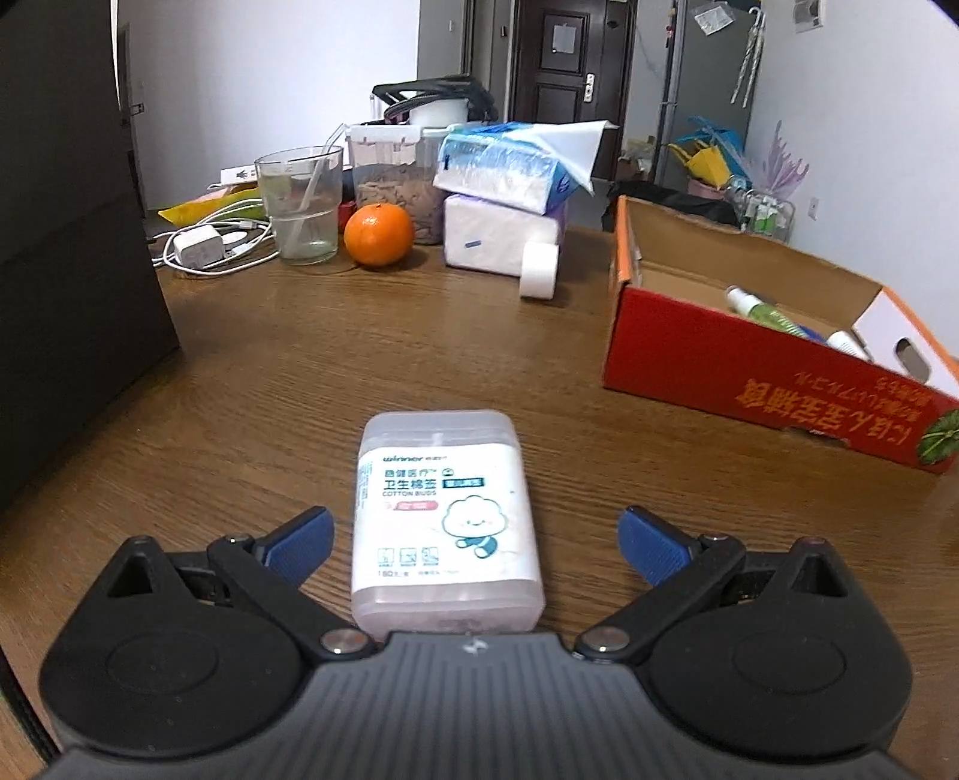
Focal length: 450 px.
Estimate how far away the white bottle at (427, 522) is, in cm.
15.3
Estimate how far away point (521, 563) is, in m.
0.13
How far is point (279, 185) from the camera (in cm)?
34.2
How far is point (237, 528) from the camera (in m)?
0.18
